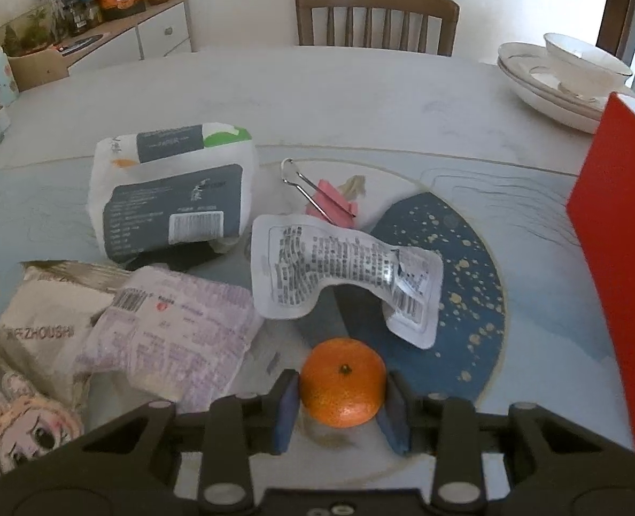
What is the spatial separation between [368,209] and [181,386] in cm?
17.8

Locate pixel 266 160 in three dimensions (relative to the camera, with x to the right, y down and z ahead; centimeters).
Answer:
(-4.3, -8.3, 32.9)

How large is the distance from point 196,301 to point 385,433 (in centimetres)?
10.6

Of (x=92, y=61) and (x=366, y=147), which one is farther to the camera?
(x=92, y=61)

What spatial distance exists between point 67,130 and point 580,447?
0.57 m

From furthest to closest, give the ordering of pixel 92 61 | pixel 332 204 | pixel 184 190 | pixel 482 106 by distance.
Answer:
pixel 92 61 → pixel 482 106 → pixel 332 204 → pixel 184 190

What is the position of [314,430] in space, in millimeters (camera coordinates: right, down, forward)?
(-2, 80, 174)

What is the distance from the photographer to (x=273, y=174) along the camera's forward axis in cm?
31.3

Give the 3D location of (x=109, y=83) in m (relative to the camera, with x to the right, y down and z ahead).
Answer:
(-0.330, -0.279, 0.525)

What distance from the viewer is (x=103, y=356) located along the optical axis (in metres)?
0.16

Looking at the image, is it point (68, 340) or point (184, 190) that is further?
point (184, 190)

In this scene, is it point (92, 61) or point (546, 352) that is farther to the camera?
point (92, 61)

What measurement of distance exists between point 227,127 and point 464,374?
200 millimetres

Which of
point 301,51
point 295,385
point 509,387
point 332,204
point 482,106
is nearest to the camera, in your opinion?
point 295,385

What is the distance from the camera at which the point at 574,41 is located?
36.4 centimetres

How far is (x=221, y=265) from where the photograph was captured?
248 millimetres

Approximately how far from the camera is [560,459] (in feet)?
0.18

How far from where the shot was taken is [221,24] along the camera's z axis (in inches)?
43.07

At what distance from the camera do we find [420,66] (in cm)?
47.9

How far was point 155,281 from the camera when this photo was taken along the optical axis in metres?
0.18

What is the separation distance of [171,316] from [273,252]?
70mm

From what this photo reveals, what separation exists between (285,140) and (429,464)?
0.29m

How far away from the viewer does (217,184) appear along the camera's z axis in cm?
23.2
